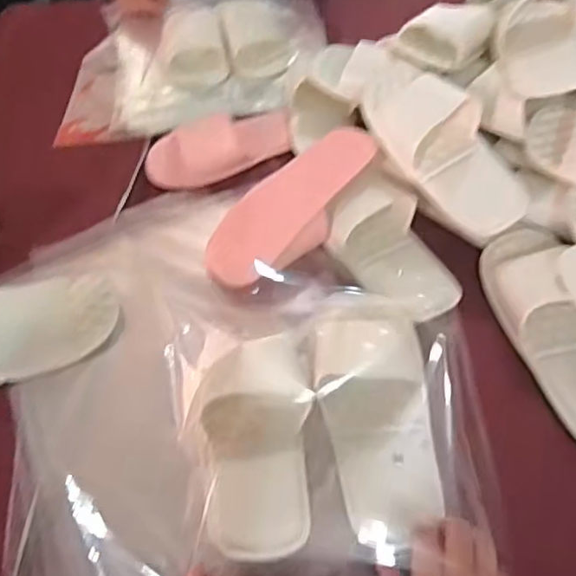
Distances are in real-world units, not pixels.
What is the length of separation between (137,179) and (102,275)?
0.482ft

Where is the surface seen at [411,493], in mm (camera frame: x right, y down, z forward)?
(99, 164, 492)

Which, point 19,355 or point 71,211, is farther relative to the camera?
point 71,211

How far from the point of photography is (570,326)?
0.597m

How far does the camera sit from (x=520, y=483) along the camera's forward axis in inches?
20.25

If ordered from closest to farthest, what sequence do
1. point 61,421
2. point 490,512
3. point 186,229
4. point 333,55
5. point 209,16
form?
point 490,512, point 61,421, point 186,229, point 333,55, point 209,16

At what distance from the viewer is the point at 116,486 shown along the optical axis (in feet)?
1.650

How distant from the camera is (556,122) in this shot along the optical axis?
63.7 centimetres

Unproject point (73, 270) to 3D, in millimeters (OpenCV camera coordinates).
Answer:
(-232, -20, 637)

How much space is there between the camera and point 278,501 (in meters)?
0.476

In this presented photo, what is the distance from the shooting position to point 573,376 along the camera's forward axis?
55.0 cm

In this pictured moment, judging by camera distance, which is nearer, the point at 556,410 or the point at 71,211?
the point at 556,410

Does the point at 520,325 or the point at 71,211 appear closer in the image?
the point at 520,325

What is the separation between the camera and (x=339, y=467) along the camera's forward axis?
51.2 cm

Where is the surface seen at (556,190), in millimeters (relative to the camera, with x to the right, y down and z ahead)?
(280, -103, 630)

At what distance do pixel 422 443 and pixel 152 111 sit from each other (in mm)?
569

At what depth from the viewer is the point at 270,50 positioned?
86.3cm

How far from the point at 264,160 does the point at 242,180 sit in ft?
0.126

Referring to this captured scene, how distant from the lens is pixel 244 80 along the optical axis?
2.852ft

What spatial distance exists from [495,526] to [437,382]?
118 mm

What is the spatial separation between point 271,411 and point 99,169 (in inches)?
16.87

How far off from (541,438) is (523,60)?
407mm

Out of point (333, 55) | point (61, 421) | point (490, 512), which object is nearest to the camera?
point (490, 512)
